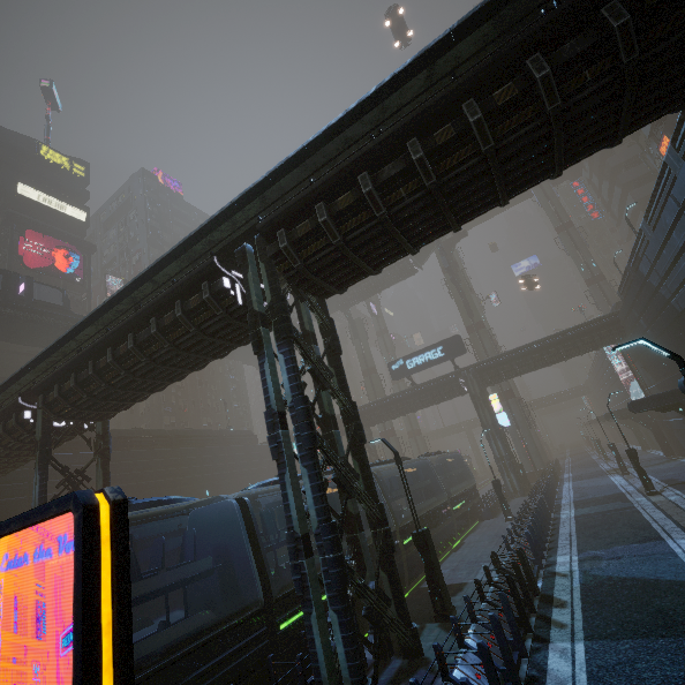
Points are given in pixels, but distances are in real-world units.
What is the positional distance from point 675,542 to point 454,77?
1595 centimetres

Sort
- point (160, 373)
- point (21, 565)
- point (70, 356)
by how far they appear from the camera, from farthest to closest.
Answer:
point (70, 356), point (160, 373), point (21, 565)

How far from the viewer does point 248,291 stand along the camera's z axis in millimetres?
11102

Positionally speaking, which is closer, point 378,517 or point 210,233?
point 378,517

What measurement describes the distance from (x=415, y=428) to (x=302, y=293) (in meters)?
50.9

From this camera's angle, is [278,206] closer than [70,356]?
Yes

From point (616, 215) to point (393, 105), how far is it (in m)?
64.7

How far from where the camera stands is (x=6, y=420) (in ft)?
58.1

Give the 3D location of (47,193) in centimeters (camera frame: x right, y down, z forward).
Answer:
(-3791, -1915, 4685)

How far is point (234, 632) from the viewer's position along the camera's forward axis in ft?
26.5

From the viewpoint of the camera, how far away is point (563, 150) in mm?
8529

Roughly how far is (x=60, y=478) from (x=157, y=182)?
54314 millimetres

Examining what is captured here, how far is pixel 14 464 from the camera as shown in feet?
67.8

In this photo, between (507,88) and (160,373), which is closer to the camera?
(507,88)

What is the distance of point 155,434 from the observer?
3524cm

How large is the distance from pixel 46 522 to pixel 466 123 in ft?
33.0

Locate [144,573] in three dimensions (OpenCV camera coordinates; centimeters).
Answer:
(-470, 549, 860)

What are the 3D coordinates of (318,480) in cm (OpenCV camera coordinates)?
(-57, 325, 865)

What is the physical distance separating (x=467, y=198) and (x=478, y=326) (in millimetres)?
39342

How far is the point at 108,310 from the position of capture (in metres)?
13.1

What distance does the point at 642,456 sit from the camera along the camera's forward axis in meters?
39.0

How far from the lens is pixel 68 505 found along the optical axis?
3.48m

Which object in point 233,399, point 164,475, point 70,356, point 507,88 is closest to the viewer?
point 507,88
